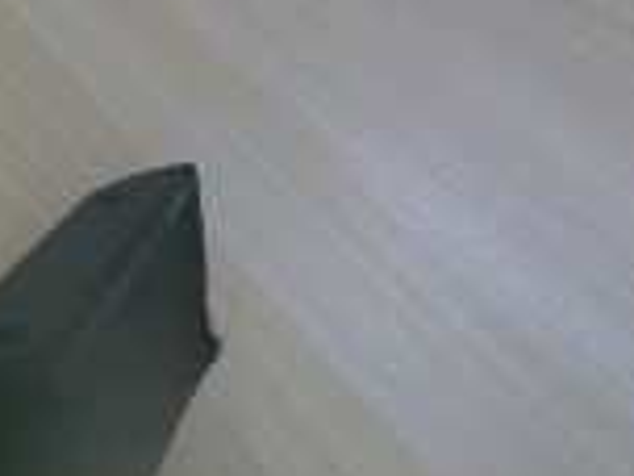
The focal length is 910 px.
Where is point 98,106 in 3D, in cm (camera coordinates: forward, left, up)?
(23.6, 5.4, 3.4)

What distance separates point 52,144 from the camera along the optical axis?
0.235 meters

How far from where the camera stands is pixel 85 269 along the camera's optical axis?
81 mm

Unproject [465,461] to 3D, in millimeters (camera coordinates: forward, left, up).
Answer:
(152, -25, -37)

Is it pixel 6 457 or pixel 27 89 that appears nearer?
pixel 6 457

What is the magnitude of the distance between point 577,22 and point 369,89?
48 millimetres

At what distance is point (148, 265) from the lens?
0.282ft

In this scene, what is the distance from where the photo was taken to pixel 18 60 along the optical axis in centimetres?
25.9

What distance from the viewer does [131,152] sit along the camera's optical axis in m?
0.222

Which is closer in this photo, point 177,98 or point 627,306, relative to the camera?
point 627,306

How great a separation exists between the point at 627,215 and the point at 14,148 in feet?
0.510

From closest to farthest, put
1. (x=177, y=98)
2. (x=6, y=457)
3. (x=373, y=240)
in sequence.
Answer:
1. (x=6, y=457)
2. (x=373, y=240)
3. (x=177, y=98)

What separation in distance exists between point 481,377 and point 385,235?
0.037 metres

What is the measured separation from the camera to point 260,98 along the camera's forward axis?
8.44 inches

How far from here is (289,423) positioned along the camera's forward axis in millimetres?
169

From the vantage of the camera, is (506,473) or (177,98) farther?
(177,98)

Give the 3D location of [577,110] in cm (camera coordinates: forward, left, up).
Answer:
(17.7, -5.3, 2.6)

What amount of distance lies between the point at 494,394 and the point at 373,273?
3.6 centimetres

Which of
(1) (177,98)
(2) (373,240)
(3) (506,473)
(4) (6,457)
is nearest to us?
(4) (6,457)

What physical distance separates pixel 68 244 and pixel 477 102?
0.120 meters

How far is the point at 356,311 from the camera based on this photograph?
0.175 m

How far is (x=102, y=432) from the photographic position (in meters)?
0.077

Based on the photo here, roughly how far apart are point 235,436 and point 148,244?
93 mm
